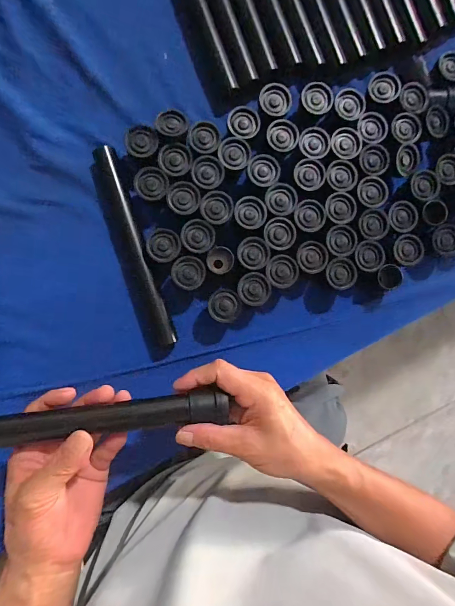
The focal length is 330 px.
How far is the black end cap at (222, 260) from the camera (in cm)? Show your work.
Edge pixels: (221, 246), (221, 275)
Real size ≈ 3.2 cm
Size in pixels = 275 - 246 = 29 px
Distance = focal length × real size / size in pixels = 330 × 3.2 / 29 = 36.4 cm
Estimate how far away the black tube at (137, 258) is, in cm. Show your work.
Edge pixels: (97, 148), (165, 349)
Real size ≈ 23.2 cm
Size in pixels = √((165 - 97)² + (349 - 148)²) = 212 px
Distance = focal length × real size / size in pixels = 330 × 23.2 / 212 = 36.1 cm
